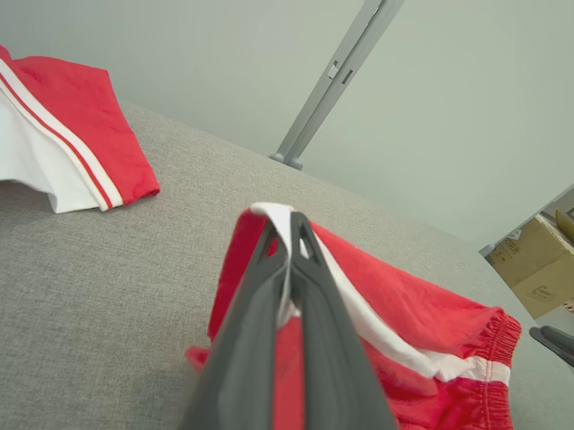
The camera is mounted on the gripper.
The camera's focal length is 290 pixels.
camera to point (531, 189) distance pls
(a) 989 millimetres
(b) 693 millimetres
a
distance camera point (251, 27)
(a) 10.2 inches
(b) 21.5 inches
b
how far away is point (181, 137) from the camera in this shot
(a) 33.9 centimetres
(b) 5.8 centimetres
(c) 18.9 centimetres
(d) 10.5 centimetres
a
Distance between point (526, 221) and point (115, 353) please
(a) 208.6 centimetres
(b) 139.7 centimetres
b
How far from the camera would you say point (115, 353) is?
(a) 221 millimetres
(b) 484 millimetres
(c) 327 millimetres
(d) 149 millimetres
d
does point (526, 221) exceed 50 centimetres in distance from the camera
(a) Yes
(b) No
a
